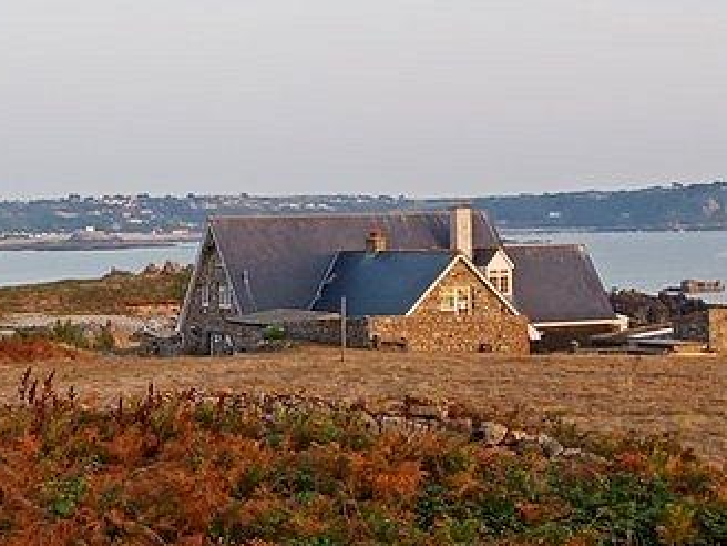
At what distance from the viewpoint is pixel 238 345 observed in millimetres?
34132

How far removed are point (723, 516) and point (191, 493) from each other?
9.60 feet

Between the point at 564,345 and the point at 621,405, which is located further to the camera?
the point at 564,345

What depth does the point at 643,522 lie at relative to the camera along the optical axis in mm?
7974

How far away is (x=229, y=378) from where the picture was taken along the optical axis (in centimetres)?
2063

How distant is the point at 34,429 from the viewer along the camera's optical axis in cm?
1015

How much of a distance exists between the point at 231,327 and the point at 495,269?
8.11m

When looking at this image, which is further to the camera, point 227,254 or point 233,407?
point 227,254

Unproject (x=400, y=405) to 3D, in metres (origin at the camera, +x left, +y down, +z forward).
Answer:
(-0.31, 1.17, 12.60)

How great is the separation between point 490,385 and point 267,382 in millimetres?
3076

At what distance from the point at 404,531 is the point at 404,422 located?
12.5 ft

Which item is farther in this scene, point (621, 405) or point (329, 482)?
point (621, 405)

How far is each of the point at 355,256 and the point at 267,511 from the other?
3033 cm

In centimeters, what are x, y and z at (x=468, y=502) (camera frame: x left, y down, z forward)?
(-61, 134, 836)

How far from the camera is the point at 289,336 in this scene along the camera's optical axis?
1308 inches

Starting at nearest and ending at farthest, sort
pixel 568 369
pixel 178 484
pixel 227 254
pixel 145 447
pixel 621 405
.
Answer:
pixel 178 484 < pixel 145 447 < pixel 621 405 < pixel 568 369 < pixel 227 254

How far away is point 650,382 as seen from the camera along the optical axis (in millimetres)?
19781

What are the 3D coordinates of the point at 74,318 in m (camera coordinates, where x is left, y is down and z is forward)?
(9.66, 1.53, 46.69)

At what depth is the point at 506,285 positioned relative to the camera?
1547 inches

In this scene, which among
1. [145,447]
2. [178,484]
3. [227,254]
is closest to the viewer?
[178,484]

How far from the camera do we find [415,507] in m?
8.31

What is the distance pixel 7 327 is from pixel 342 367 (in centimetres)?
1676

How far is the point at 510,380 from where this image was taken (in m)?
20.3
